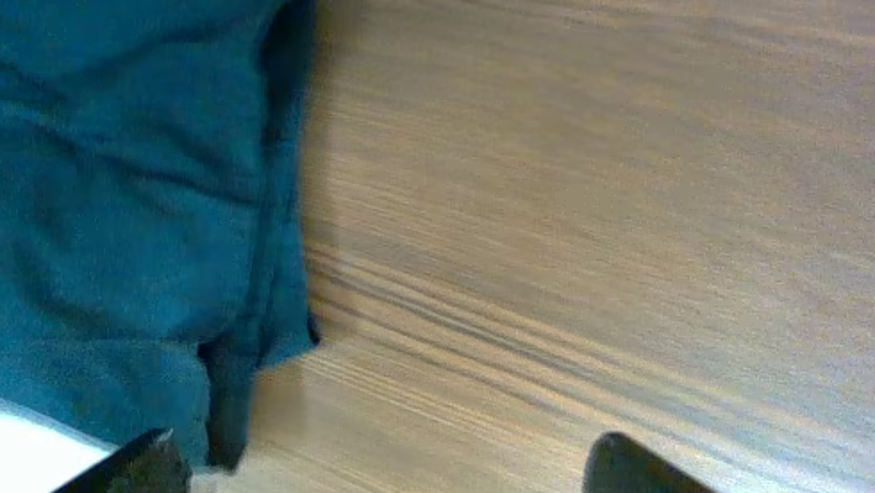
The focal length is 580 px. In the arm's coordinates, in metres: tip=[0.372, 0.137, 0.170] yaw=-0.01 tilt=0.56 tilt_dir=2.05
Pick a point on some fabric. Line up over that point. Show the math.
Fabric: pixel (65, 65)
Where the gripper would land: (496, 347)
Gap right in the picture: about -0.243 m
Gap up in the picture: about 0.154 m
Picture right, in the arm's axes = (cos(yaw), sin(yaw)) = (cos(-0.01), sin(-0.01)) = (1.000, -0.010)
Picture up, in the arm's axes = (-sin(yaw), cos(yaw)) = (0.010, 1.000)
Move = gap right * picture right + gap up * picture up = -0.243 * (1.000, -0.010) + 0.154 * (0.010, 1.000) = (-0.241, 0.156) m
Target = tip + move = (0.372, 0.137) + (-0.241, 0.156) = (0.131, 0.293) m
Length of the move = sqrt((-0.241)^2 + 0.156^2) = 0.287 m
Lined up to begin with (within 0.02 m)? 0.287 >= 0.02, so no
